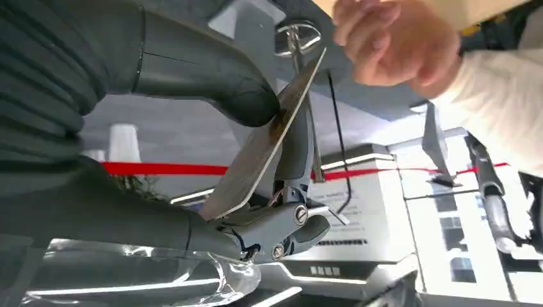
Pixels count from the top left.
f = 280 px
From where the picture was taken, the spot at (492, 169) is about 1.53 metres away.
